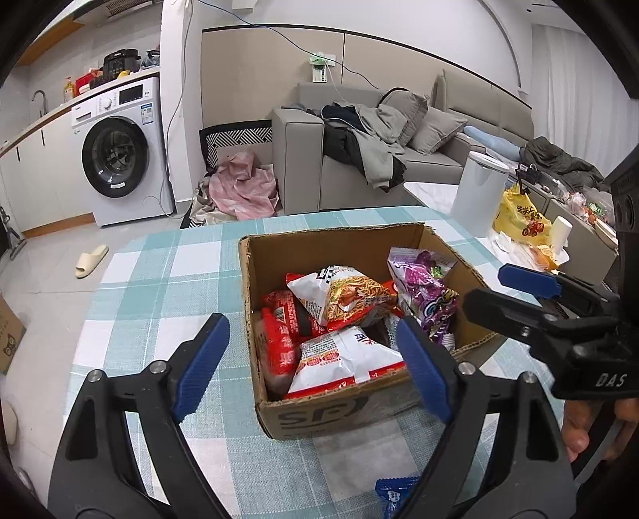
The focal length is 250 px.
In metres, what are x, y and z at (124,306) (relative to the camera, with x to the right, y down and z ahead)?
(-0.303, 0.093, 0.298)

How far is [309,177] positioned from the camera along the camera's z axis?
1.290 meters

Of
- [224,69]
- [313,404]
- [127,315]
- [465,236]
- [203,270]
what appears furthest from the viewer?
[224,69]

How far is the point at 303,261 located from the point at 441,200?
0.858 meters

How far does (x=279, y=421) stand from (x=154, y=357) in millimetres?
211

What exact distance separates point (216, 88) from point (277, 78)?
562mm

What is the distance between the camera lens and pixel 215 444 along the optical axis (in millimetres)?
174

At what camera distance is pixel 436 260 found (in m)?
0.242

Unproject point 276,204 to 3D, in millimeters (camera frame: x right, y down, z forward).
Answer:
(-225, -278, 1503)

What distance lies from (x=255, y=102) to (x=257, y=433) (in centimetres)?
232.0

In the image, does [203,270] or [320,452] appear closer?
[320,452]

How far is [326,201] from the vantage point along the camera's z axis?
1415 millimetres

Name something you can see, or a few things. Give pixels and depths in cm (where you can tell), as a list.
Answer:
- blue packet (393, 495)
- open cardboard box (320, 411): 13.4 cm
- white-and-red bag (344, 355): 17.6 cm
- purple bag (423, 287): 19.8 cm
- white bin (479, 187): 63.6 cm
- washing machine (120, 151): 118.2 cm

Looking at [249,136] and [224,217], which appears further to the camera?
[249,136]

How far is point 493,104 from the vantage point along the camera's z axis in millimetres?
2082

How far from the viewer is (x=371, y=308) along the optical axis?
22.7cm

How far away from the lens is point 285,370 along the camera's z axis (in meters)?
0.175

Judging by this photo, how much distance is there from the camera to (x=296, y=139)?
1129 millimetres
